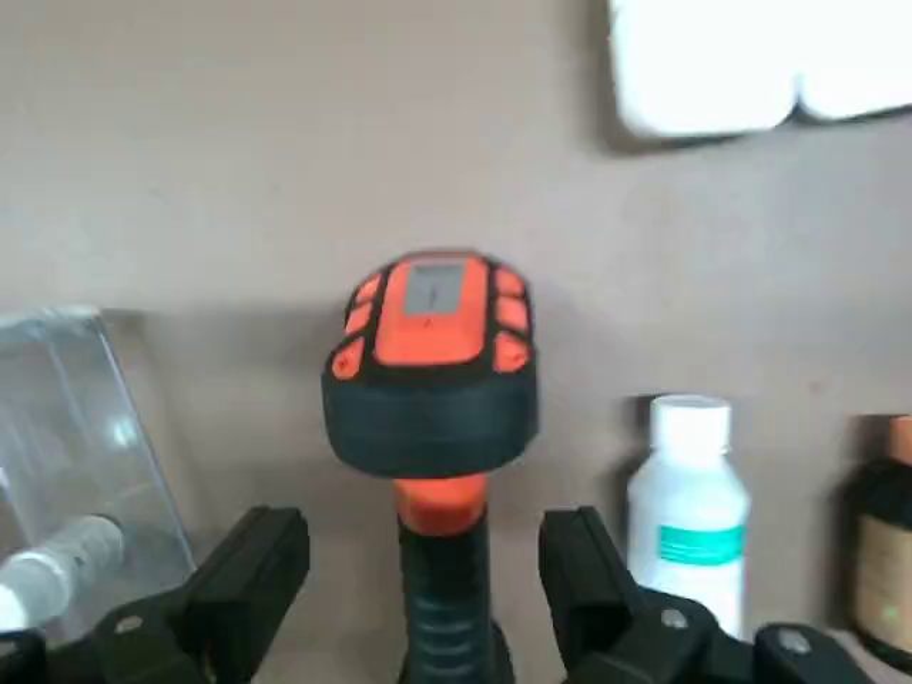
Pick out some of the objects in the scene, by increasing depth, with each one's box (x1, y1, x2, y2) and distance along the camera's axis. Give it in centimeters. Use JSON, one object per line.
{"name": "white plastic container", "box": [608, 0, 797, 138], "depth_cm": 20.4}
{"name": "white plastic container", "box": [799, 0, 912, 121], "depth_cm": 20.8}
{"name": "white plastic bottle", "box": [627, 395, 750, 637], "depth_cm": 20.9}
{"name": "white plastic container", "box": [0, 516, 125, 633], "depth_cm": 21.4}
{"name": "clear plastic container", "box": [0, 308, 194, 641], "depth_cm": 25.6}

